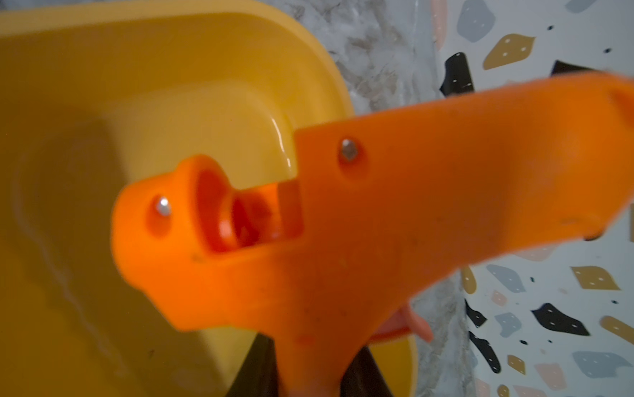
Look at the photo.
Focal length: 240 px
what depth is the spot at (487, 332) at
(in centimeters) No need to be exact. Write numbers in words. Thirty-four centimetres.
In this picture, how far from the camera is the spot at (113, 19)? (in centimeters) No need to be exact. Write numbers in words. Seven centimetres.
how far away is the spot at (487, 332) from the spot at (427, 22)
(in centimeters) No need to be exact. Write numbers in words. Thirty-eight centimetres.
